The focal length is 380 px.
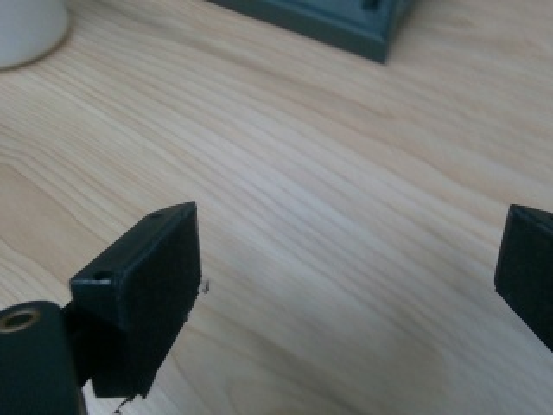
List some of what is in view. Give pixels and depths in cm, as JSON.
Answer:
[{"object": "cup", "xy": [0, 30], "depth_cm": 19.7}]

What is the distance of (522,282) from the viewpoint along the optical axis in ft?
0.264

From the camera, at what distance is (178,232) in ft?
0.275

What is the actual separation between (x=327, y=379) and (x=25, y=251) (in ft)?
0.397

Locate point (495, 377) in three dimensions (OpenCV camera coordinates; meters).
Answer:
(0.067, 0.053, 0.110)

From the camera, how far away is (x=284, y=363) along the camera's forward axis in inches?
4.68

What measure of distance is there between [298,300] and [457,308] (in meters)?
0.054

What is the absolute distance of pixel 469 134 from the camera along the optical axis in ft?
0.532

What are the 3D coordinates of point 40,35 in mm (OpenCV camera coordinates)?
(-124, -91, 209)

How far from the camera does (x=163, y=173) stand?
165mm

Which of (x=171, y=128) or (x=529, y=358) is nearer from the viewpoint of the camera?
(x=529, y=358)

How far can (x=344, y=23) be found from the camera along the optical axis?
0.194 meters

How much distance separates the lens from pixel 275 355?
0.396 ft

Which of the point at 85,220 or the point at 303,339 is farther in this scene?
the point at 85,220

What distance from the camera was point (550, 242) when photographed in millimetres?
72

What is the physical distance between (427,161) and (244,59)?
0.367ft

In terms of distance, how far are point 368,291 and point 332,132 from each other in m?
0.076

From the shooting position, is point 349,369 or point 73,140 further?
point 73,140
